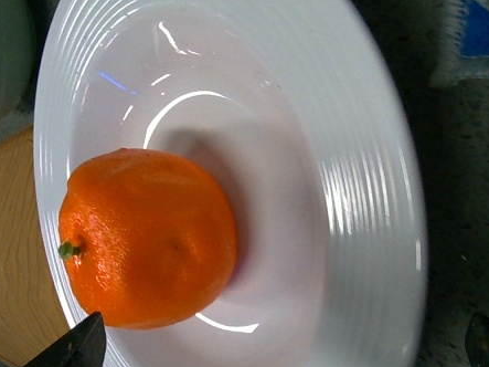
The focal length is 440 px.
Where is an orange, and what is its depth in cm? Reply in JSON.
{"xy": [147, 230], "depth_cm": 14.7}
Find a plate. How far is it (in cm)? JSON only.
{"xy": [237, 64], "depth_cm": 14.9}
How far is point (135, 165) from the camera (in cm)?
16.0
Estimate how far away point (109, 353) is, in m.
0.221
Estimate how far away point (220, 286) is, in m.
0.168
